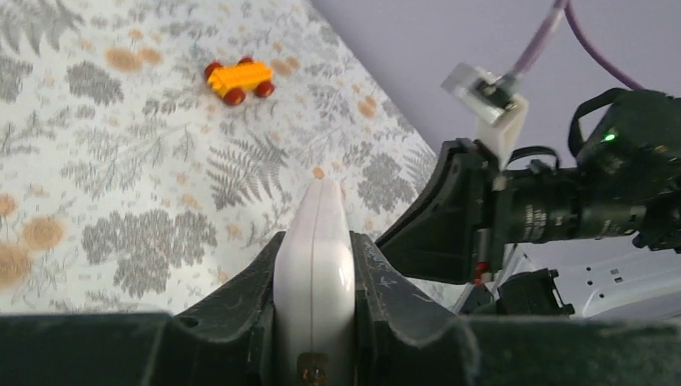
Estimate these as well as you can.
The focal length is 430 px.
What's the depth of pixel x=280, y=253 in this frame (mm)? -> Pixel x=280, y=253 sits about 92 mm away.
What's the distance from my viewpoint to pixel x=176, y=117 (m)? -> The camera is 0.519 m from pixel x=176, y=117.
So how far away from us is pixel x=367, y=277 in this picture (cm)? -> Around 10.7 cm.
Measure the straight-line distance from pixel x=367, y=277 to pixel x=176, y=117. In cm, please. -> I get 47.5 cm.
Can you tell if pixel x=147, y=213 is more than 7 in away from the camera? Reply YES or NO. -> YES
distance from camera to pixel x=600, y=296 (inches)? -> Close to 20.2 in.
